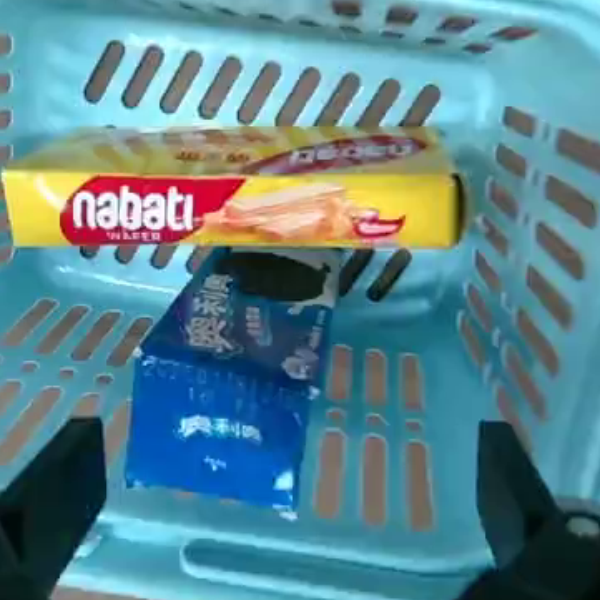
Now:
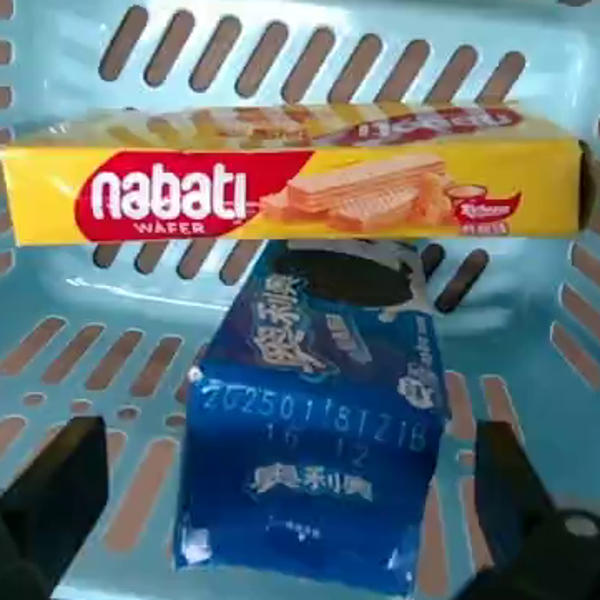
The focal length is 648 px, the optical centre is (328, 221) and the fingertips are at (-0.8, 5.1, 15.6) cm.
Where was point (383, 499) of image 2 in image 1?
[268, 441]
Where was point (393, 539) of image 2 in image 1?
[275, 469]
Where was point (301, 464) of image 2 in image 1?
[213, 416]
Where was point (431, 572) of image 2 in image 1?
[325, 498]
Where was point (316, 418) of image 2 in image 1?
[222, 385]
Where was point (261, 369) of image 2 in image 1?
[185, 350]
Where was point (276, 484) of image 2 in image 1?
[196, 430]
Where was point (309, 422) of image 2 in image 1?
[218, 388]
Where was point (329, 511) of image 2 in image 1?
[233, 449]
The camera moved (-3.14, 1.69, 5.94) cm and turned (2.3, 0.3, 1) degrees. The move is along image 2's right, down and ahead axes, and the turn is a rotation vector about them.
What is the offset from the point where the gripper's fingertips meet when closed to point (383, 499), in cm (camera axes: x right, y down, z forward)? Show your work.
In image 1: (268, 441)
Lens distortion: small
With the camera's turn undone = (268, 441) rotated by (-2.3, -0.3, -1) degrees = (268, 472)
Shift in x = 268 − 383 = -115 px
Pixels from centre = 268 − 328 = -60 px
Depth = (focal length × move right − pixels from centre × move ahead) / shift = (648 × (-3.14) − (-60) × 5.94) / (-115) = (-2034.72 − (-356.4)) / (-115) = -1678.32 / (-115) = 14.6 cm
Right of the camera = (x − centre x) × depth / focal length = (383 − 328) × 14.6 / 648 = 1.2 cm
Down from the camera = (y − centre y) × depth / focal length = (499 − 221) × 14.6 / 648 = 6.3 cm
Offset = (right, down, depth) − fingertips = (1.2, 6.3, 14.6) − (-0.8, 5.1, 15.6) = (2.0, 1.2, -1.0) cm
Would closing now pinch that exact spot? maybe
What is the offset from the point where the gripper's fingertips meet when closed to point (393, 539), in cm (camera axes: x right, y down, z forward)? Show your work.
In image 1: (275, 469)
Lens distortion: small
With the camera's turn undone = (275, 469) rotated by (-2.3, -0.3, -1) degrees = (275, 500)
Shift in x = 275 − 393 = -118 px
Pixels from centre = 275 − 328 = -53 px
Depth = (focal length × move right − pixels from centre × move ahead) / shift = (648 × (-3.14) − (-53) × 5.94) / (-118) = (-2034.72 − (-314.82)) / (-118) = -1719.9 / (-118) = 14.6 cm
Right of the camera = (x − centre x) × depth / focal length = (393 − 328) × 14.6 / 648 = 1.5 cm
Down from the camera = (y − centre y) × depth / focal length = (539 − 221) × 14.6 / 648 = 7.2 cm
Offset = (right, down, depth) − fingertips = (1.5, 7.2, 14.6) − (-0.8, 5.1, 15.6) = (2.3, 2.1, -1.0) cm
Would closing now pinch that exact spot? no
